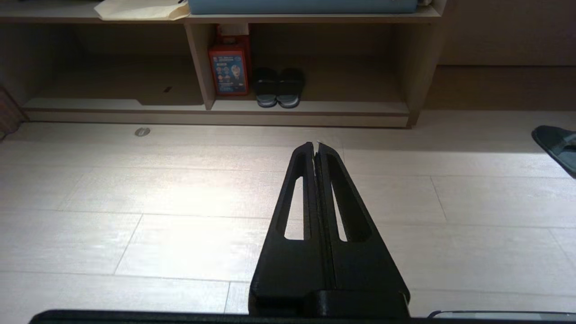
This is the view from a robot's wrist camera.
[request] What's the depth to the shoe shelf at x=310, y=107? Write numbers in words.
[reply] One hundred sixteen centimetres
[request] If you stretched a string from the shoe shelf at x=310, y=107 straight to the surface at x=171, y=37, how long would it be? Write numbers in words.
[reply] Eighty-five centimetres
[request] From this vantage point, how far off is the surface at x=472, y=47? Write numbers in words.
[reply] One hundred forty-four centimetres
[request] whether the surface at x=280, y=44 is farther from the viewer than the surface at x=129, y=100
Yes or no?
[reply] Yes
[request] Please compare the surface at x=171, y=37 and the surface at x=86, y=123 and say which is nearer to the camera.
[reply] The surface at x=86, y=123
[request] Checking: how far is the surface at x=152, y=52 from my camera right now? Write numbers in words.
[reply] One hundred fifty-two centimetres
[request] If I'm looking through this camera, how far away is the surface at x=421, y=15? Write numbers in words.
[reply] Eighty-nine centimetres
